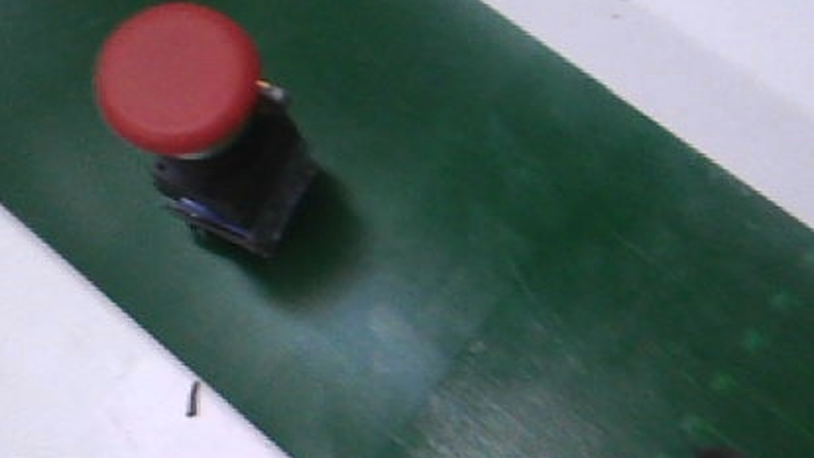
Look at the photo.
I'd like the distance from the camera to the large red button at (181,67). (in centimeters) It's about 22.8 cm away.
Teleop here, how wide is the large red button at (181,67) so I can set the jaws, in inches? Probably around 1.5 in.
